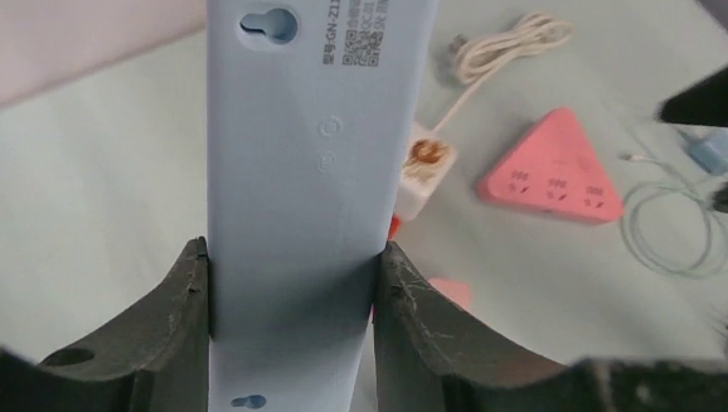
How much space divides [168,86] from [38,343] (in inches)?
11.62

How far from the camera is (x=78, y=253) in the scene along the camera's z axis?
505 mm

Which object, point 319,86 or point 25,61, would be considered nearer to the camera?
point 319,86

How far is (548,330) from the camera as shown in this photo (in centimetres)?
57.5

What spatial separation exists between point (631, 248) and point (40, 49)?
66.0 centimetres

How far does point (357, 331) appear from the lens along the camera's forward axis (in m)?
0.14

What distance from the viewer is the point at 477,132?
2.113 feet

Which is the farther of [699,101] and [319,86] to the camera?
[699,101]

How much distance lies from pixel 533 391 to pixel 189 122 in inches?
22.77

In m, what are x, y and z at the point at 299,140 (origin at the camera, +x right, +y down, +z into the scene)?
(-0.013, -0.013, 0.109)

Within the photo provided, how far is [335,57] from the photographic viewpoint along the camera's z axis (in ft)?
0.33

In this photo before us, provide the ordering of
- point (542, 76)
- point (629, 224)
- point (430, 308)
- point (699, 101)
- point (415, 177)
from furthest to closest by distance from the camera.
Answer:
point (542, 76)
point (629, 224)
point (415, 177)
point (699, 101)
point (430, 308)

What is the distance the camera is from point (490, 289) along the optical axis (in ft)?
1.90

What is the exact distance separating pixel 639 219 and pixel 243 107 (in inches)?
25.03

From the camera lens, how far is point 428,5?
98 millimetres

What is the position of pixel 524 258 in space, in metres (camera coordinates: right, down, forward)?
(0.169, 0.056, 0.599)

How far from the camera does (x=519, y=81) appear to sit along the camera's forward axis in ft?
2.24

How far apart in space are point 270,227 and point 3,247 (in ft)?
1.63

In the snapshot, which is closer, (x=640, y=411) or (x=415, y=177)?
(x=640, y=411)

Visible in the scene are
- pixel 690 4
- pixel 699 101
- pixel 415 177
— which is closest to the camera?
pixel 699 101

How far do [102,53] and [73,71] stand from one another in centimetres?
3.7

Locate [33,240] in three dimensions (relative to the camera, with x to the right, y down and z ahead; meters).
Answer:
(-0.323, 0.034, 0.500)

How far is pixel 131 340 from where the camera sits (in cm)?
7.7
